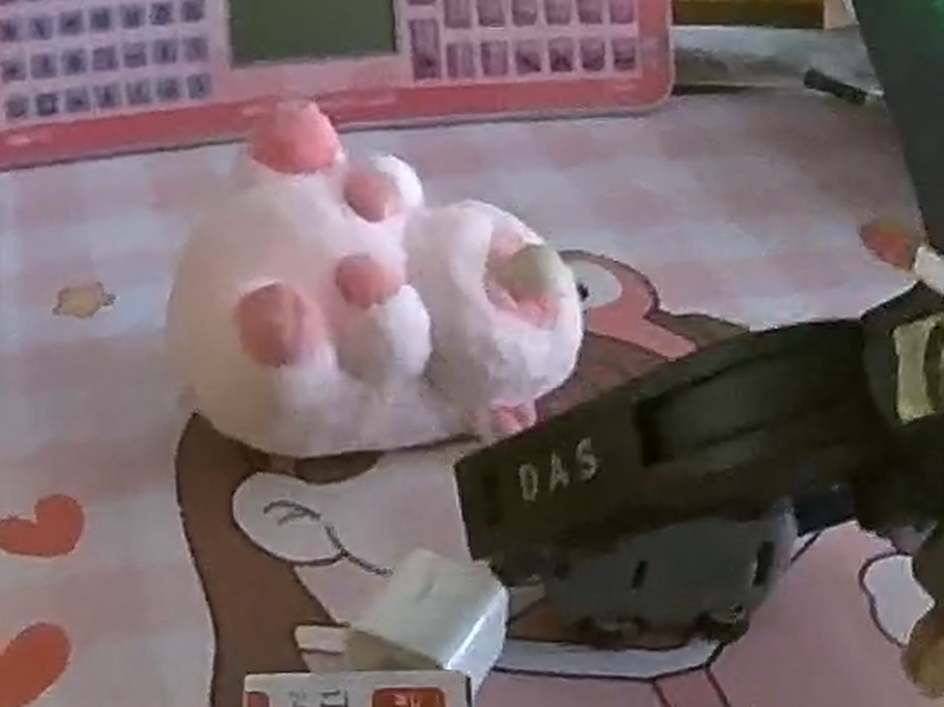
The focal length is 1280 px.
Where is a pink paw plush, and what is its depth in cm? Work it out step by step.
Pixel: (345, 312)
Edge pixels: (295, 457), (434, 205)
Size in pixels = sqrt((434 - 295)**2 + (457 - 205)**2) = 288 px
Actual size ~ 7.5 cm
Distance = focal length * actual size / size in pixels = 1280 * 7.5 / 288 = 33.3 cm
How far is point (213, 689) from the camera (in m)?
0.29
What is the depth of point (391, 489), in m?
0.34
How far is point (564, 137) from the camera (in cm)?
51.3
